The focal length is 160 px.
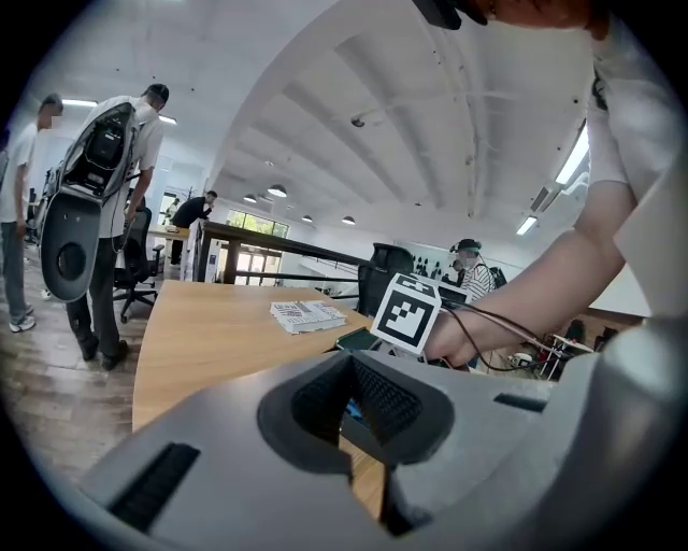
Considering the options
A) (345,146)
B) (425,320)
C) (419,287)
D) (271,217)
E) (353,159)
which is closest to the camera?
(425,320)

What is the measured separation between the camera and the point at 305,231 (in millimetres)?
7271

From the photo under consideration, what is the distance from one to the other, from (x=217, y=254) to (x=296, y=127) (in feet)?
19.89

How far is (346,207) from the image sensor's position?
7140mm

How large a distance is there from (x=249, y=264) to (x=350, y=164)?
19.261ft

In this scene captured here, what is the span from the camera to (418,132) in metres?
2.40

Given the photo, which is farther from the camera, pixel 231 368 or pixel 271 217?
pixel 271 217

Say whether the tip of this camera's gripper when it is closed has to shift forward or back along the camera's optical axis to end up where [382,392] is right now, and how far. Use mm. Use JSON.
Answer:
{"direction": "back", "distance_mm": 35}

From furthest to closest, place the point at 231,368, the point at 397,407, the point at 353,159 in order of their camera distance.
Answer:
1. the point at 353,159
2. the point at 231,368
3. the point at 397,407

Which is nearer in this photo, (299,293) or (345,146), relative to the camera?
(299,293)

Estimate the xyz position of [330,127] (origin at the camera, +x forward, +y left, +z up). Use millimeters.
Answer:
(2795, 328, 3102)

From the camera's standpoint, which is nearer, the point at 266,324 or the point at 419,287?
the point at 419,287

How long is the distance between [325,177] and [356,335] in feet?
19.39

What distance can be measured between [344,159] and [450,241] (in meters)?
4.29

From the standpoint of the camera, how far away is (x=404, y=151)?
10.354ft

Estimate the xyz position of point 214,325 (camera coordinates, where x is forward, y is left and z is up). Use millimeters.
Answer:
(355, 353, -144)

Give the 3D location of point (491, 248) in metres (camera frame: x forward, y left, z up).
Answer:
(4.088, -4.604, 0.762)

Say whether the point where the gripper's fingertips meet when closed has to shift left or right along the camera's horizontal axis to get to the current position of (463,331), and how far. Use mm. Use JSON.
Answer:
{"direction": "right", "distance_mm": 129}

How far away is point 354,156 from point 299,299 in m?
4.56

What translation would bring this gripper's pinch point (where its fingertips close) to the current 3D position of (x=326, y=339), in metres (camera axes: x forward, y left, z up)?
(0.376, 0.069, -0.158)

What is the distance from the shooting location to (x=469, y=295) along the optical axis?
116.0 centimetres

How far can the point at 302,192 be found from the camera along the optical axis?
631.2 centimetres

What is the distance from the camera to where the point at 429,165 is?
328.7 centimetres

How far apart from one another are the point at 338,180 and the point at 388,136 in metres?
2.53

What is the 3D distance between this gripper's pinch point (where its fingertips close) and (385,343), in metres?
0.10

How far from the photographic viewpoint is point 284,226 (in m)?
6.85

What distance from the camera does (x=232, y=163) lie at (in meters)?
4.45
